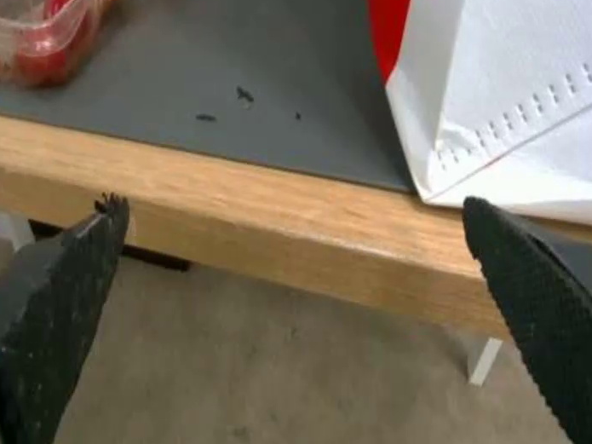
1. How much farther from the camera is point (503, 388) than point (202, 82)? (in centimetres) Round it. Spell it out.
Eighty-two centimetres.
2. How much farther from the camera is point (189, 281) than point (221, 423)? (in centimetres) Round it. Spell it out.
Twenty-four centimetres.
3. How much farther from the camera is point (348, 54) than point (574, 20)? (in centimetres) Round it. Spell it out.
Fourteen centimetres.
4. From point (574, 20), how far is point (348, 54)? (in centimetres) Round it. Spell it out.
Fifteen centimetres.
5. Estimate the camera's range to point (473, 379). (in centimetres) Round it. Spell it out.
One hundred five centimetres.
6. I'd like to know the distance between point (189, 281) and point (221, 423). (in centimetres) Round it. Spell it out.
Thirty-four centimetres.
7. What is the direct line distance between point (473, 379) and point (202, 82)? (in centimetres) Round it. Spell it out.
One hundred one centimetres.
